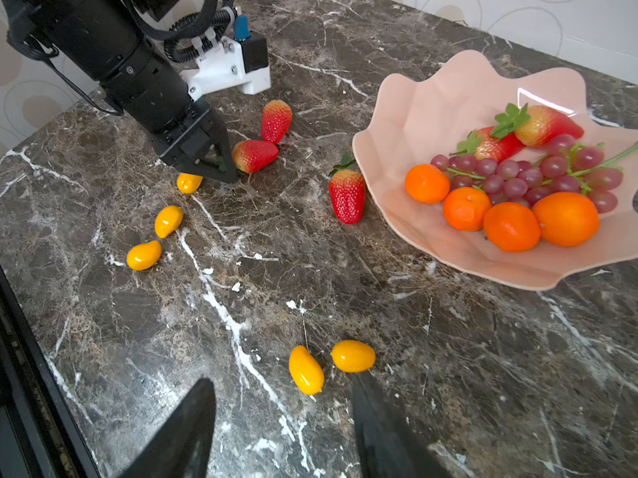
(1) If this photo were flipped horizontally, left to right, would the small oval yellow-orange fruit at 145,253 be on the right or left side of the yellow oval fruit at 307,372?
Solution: Right
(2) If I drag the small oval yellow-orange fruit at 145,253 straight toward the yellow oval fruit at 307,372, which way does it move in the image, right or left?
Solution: Right
